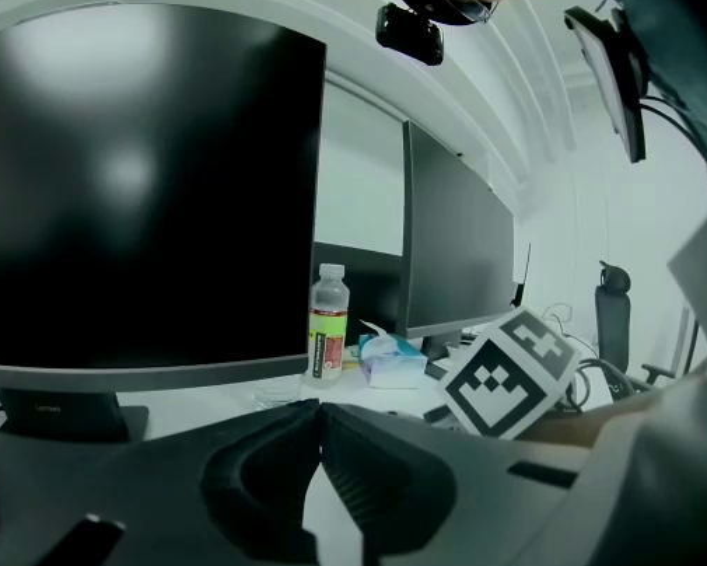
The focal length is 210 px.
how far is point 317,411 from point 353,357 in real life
37 cm
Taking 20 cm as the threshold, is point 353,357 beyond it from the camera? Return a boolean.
true
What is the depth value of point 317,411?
9 cm
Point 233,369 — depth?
13 cm
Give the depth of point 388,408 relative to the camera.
30 cm
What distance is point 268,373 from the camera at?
14 cm
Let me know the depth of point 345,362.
42 cm
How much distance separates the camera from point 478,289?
42 cm
